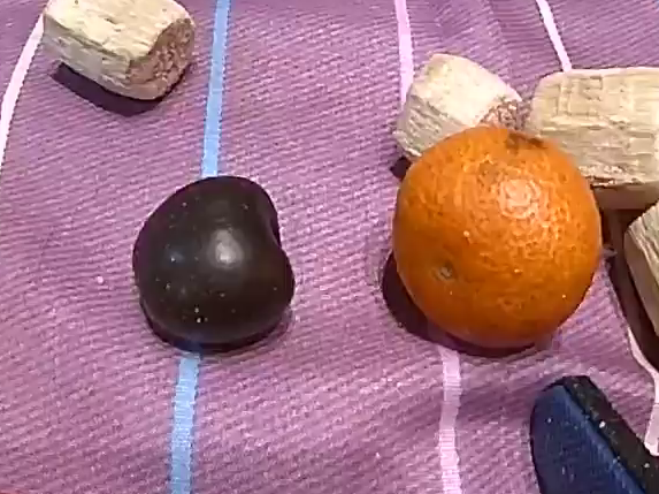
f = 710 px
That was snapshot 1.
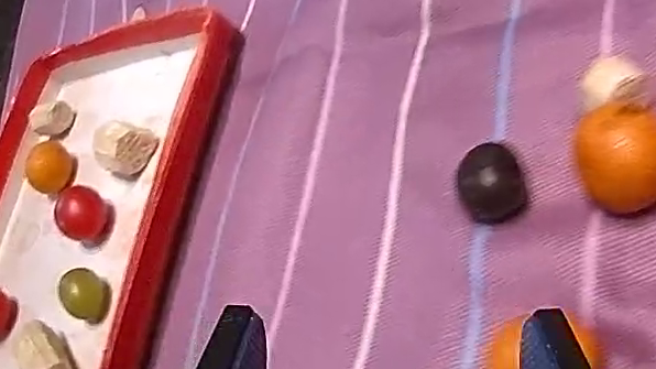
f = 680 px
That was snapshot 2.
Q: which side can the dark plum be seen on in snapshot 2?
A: Right
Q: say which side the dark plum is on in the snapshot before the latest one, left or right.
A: Left
